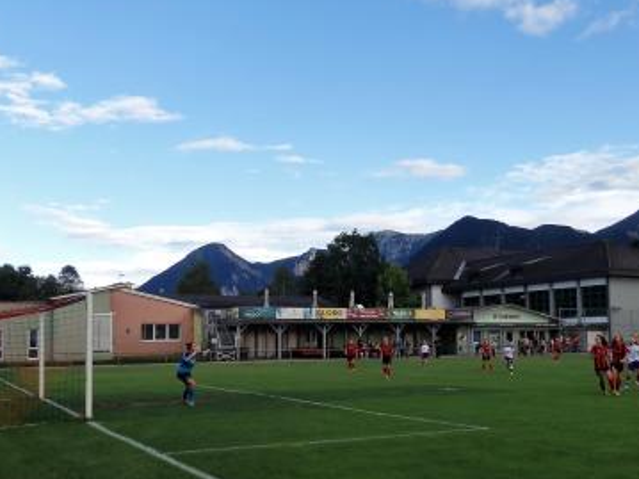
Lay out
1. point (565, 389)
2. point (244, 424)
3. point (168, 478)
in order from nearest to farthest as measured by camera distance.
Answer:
point (168, 478) < point (244, 424) < point (565, 389)

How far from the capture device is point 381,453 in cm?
1312

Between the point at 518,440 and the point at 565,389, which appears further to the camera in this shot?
the point at 565,389

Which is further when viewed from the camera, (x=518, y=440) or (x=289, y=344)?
(x=289, y=344)

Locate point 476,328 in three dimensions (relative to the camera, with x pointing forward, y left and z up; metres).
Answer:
(78.76, -14.60, -8.31)

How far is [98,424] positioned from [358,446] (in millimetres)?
6626

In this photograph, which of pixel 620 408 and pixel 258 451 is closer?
pixel 258 451

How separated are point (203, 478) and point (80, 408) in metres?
12.0

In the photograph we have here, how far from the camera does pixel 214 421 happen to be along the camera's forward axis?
60.1ft

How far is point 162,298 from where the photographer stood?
71.4 m

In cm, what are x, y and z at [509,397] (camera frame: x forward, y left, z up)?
(2337, -528, -440)

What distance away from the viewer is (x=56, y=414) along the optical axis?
67.9ft

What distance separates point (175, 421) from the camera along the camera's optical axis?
1845cm

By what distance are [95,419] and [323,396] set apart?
7.89 m

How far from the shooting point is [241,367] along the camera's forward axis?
51.0m

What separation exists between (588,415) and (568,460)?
6427 mm

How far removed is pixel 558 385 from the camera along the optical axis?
28.7m

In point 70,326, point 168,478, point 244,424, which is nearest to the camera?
point 168,478

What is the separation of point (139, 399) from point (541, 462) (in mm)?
15453

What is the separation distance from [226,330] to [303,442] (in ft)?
186

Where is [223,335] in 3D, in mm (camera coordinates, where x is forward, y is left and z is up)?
(70619, 7842, -7899)

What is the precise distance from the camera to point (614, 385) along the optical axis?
23994mm

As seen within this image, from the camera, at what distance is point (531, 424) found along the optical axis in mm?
16506
